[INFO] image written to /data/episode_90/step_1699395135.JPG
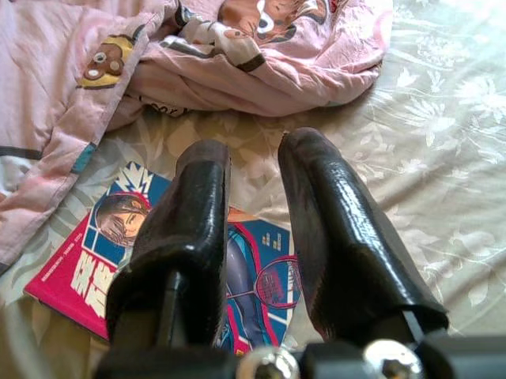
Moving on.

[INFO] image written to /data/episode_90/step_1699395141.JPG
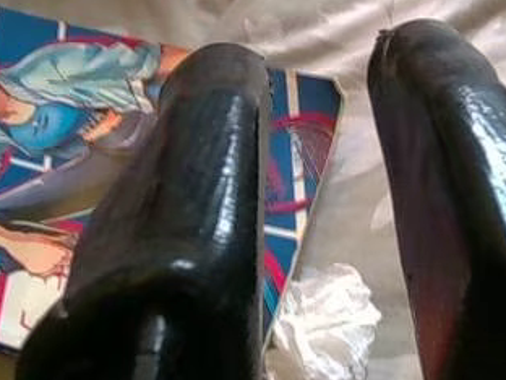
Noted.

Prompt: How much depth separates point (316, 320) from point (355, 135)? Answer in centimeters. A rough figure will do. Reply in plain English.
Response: 6 cm more distance.

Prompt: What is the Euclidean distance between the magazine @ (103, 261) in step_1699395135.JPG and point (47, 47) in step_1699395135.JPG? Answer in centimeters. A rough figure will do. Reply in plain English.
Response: approx 25 cm

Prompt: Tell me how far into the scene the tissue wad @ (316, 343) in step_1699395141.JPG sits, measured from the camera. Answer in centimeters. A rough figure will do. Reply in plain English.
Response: Roughly 25 cm.

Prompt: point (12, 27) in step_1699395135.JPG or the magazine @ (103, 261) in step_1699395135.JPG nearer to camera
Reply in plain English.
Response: The magazine @ (103, 261) in step_1699395135.JPG, it seems.

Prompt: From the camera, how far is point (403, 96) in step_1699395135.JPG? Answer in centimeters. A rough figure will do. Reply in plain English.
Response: Estimated at 45 cm.

